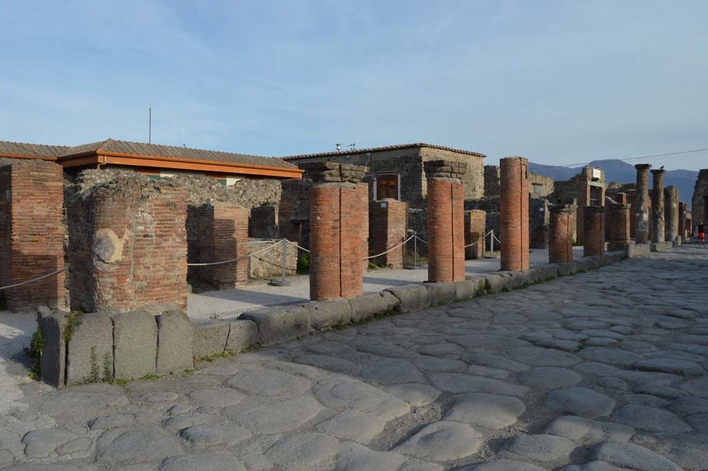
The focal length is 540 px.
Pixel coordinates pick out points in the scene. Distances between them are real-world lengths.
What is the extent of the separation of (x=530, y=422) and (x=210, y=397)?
2219 mm

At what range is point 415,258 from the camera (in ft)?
40.3

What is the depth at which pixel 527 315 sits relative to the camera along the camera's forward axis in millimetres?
7070

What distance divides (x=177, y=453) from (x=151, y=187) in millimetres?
2698

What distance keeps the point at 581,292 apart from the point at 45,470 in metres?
8.42

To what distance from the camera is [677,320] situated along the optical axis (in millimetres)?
6621

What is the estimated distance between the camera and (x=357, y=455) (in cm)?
298

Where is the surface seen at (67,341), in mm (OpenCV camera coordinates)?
(-2166, 800, 4113)

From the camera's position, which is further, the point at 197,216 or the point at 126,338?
the point at 197,216

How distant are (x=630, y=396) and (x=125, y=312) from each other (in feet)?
12.8

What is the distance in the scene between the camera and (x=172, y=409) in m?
3.71

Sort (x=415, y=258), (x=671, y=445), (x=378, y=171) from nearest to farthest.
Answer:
1. (x=671, y=445)
2. (x=415, y=258)
3. (x=378, y=171)

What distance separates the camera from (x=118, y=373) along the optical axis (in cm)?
429

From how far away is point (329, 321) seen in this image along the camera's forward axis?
6.33 meters

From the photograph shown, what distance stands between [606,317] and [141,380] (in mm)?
5508

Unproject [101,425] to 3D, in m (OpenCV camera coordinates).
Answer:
(-1.58, 1.19, 3.40)

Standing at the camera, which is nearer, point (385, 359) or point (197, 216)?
point (385, 359)

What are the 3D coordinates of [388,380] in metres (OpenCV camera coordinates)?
(0.27, 1.15, 4.33)

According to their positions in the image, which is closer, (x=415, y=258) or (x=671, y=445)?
(x=671, y=445)

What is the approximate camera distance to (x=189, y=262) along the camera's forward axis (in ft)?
31.2

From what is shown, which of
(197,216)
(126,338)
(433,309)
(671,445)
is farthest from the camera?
(197,216)

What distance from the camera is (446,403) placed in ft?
12.5

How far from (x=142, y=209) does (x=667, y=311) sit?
6.57 meters
